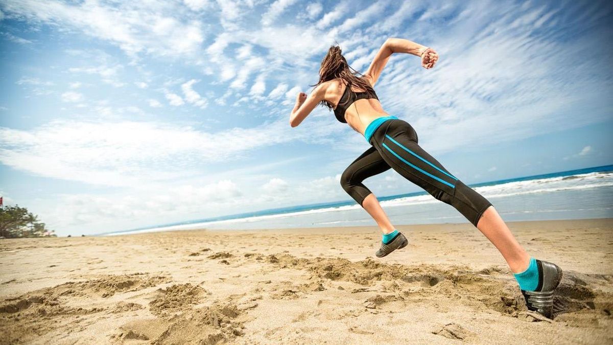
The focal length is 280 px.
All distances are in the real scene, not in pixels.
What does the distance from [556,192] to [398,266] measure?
15079mm

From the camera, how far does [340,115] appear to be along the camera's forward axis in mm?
2598

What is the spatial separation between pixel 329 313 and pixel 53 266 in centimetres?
491

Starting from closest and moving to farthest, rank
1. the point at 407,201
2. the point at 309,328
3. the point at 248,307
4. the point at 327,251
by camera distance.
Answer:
the point at 309,328, the point at 248,307, the point at 327,251, the point at 407,201

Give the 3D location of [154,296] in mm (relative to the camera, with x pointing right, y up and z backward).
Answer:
(-1398, -1142, -2594)

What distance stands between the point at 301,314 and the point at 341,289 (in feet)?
2.44

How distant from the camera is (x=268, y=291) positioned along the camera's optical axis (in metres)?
2.67

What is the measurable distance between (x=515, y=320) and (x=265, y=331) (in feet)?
5.07

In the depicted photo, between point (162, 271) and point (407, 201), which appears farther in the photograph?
point (407, 201)

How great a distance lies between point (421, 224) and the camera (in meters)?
9.62

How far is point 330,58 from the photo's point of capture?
8.81 feet

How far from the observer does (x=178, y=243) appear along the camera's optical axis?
8.85 meters

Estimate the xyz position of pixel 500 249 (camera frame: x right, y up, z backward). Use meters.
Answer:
(1.26, -0.50, -1.83)

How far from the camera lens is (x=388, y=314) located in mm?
1976

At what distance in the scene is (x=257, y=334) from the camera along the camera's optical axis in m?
1.74

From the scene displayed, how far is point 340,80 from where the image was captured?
2.56m

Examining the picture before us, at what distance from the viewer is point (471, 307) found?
79.4 inches

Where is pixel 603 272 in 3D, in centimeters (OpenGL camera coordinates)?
(269, -90, -255)

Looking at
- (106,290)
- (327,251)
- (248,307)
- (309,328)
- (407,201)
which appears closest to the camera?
(309,328)

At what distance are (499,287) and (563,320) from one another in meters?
0.75

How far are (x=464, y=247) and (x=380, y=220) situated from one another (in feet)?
9.73

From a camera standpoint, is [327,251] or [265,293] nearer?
[265,293]

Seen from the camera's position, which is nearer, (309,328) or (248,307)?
(309,328)
